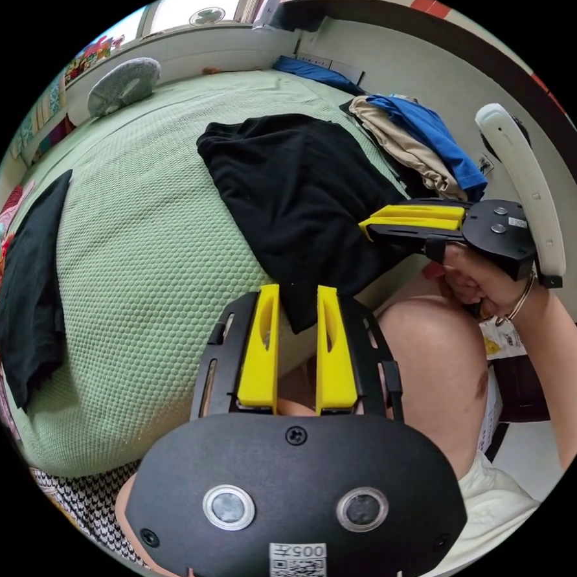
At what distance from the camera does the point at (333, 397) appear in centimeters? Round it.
6 cm from the camera.
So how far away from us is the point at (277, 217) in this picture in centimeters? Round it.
The point at (277, 217) sits about 21 cm away.
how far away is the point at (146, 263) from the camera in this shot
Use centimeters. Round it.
Close to 19 cm.
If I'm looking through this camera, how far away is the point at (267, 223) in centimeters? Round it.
21 cm or so.
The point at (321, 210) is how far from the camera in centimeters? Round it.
Approximately 22 cm.
